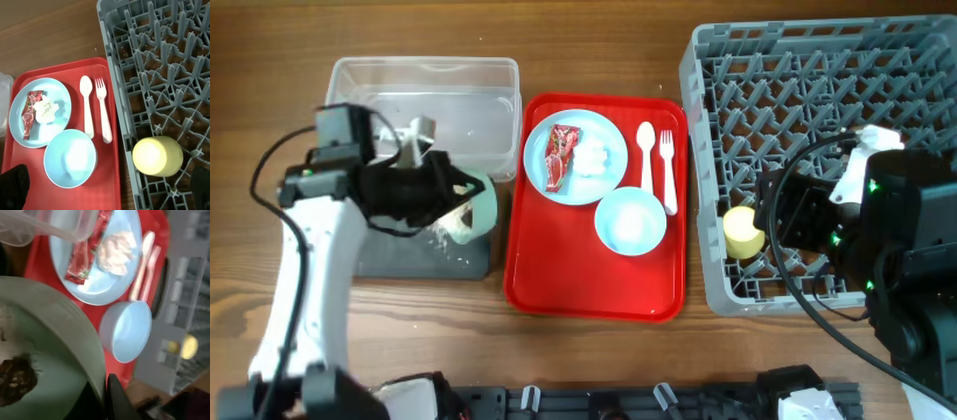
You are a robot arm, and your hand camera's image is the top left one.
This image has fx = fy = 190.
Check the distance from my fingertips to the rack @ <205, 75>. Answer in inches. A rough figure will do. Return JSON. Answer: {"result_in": 15}
